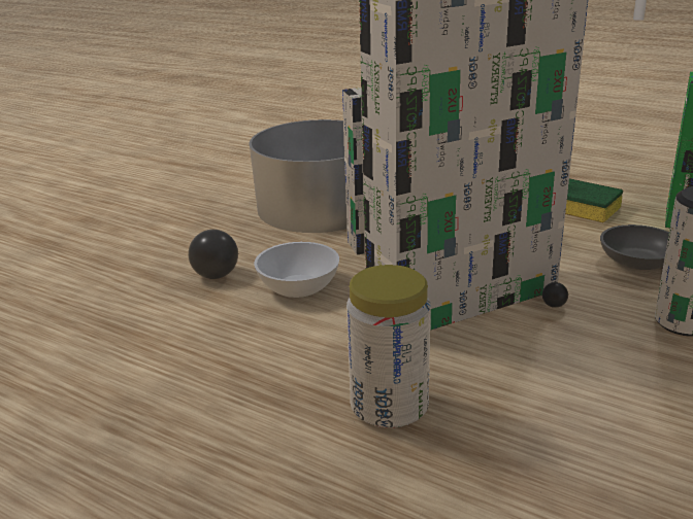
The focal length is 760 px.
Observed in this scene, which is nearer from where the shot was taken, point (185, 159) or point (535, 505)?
point (535, 505)

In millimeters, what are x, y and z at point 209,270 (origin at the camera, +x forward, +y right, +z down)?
(827, -149, 12)

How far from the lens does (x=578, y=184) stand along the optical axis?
99.7cm

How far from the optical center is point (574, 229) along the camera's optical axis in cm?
93.9

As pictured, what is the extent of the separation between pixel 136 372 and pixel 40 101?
1063 millimetres

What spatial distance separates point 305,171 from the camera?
0.915 meters

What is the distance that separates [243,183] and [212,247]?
0.307m

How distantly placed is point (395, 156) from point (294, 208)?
316 mm

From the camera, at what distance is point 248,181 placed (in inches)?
44.08

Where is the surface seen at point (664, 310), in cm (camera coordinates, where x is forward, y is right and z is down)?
(72.6, 30.0, 4.8)

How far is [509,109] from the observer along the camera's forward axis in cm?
68.1

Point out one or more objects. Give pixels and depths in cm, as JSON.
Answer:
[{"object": "bowl", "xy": [297, 267], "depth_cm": 85.3}, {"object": "ball", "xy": [212, 253], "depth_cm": 82.1}, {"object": "jar", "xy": [389, 345], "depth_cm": 57.5}]

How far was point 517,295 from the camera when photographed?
0.782 meters

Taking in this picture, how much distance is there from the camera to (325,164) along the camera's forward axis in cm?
91.2

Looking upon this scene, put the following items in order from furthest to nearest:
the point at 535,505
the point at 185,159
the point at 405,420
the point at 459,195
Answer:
1. the point at 185,159
2. the point at 459,195
3. the point at 405,420
4. the point at 535,505

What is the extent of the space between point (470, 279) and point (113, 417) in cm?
35.2

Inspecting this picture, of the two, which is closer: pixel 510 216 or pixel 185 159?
pixel 510 216

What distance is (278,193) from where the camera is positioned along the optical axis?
943 mm
